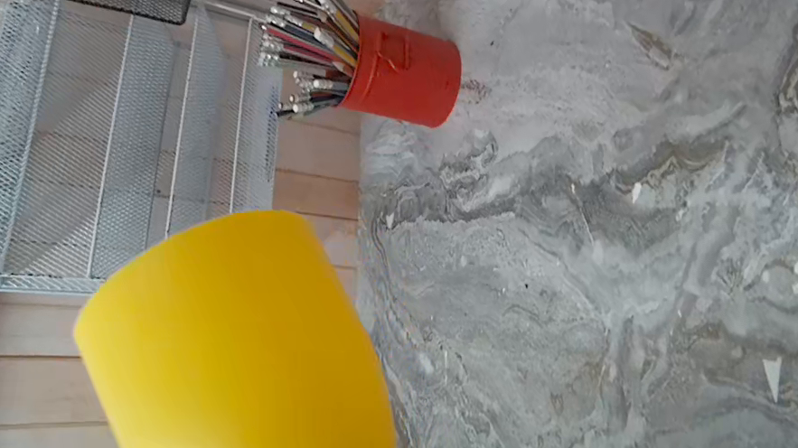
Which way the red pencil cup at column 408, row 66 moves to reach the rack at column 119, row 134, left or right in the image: left.
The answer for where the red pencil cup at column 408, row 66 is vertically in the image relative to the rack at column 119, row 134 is up.
